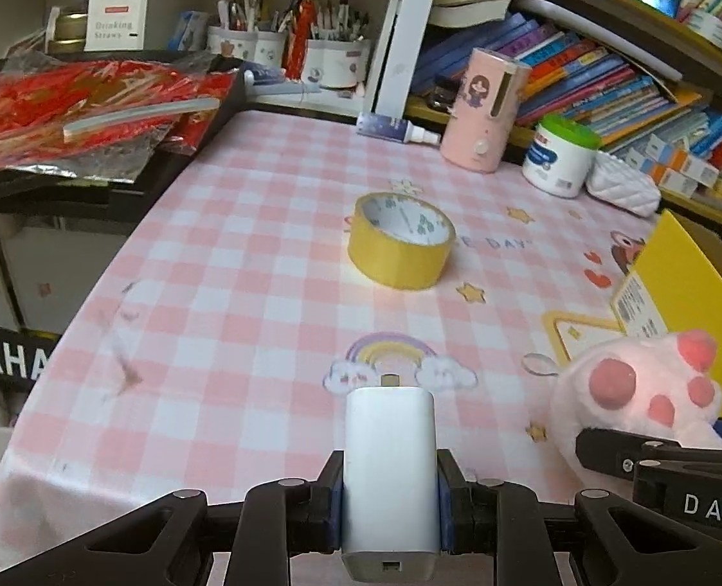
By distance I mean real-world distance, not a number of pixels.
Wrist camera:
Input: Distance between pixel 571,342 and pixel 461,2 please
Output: 53.5 cm
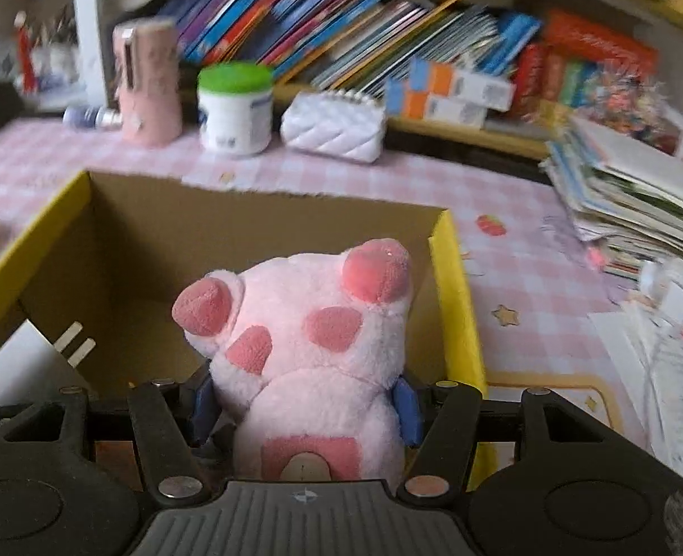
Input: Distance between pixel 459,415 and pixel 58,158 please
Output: 59.7 cm
